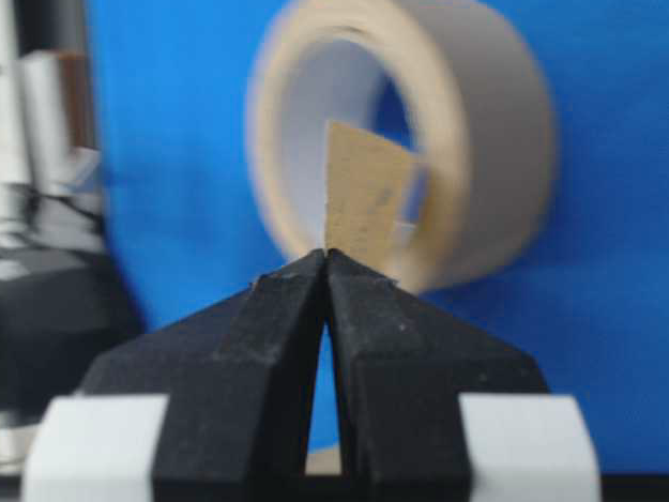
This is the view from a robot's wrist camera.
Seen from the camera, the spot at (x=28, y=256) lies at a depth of 496 mm.
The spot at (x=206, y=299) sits 396 mm from the camera.
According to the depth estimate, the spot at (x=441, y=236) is 190 mm from the camera.
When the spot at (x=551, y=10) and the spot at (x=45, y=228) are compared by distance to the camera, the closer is the spot at (x=551, y=10).
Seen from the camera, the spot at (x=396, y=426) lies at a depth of 67 mm.
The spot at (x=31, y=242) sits 560 mm from the camera.
